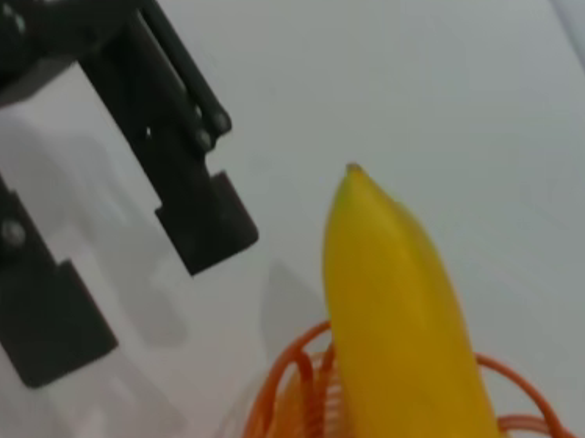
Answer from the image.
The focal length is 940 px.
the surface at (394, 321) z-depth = 24 cm.
